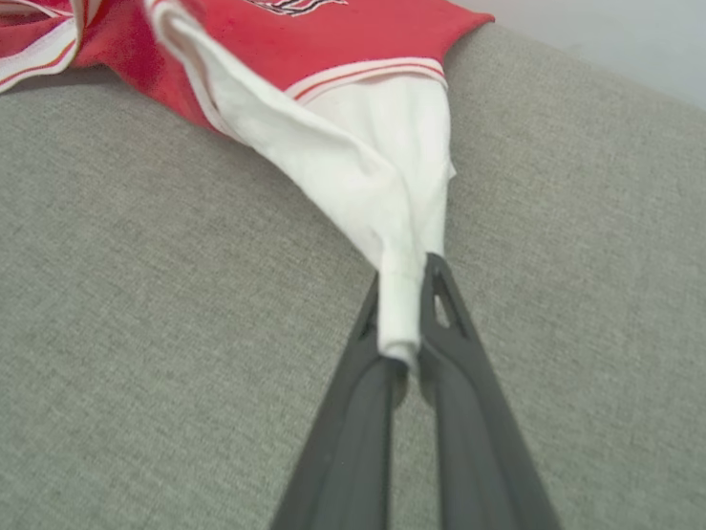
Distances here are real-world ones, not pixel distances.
Input: How distant is the spot at <654, 347> from the spot at <57, 1>? Tell me briefly.
Output: Around 32.8 centimetres.
Input: How distant is the spot at <155, 426> from the spot at <102, 174>? Tell me briefly.
Output: Around 11.1 centimetres.
Input: How distant is the spot at <135, 181> from the spot at <338, 293>? Tell me briefly.
Output: Around 10.1 centimetres.
